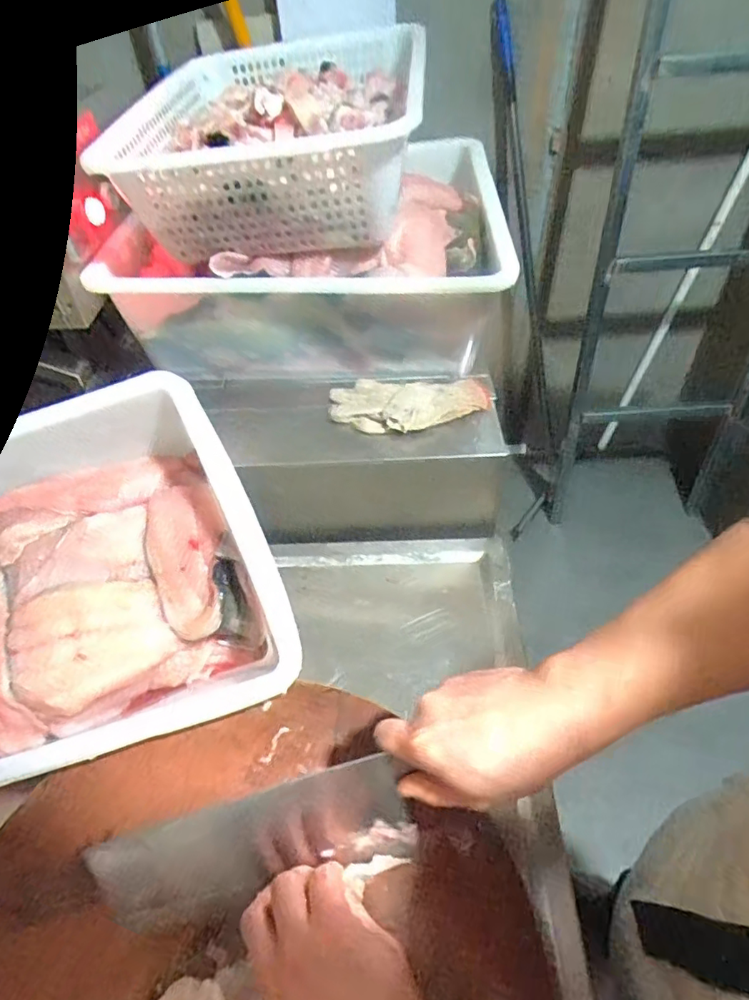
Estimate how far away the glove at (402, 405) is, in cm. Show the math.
Edge pixels: (328, 408), (493, 404)
True size ≈ 20.1 cm
Size in pixels = sqrt((493 - 328)^2 + (408 - 404)^2) = 165 px
Focal length ≈ 560 px
Depth = focal length * true size / size in pixels = 560 * 20.1 / 165 = 68.2 cm
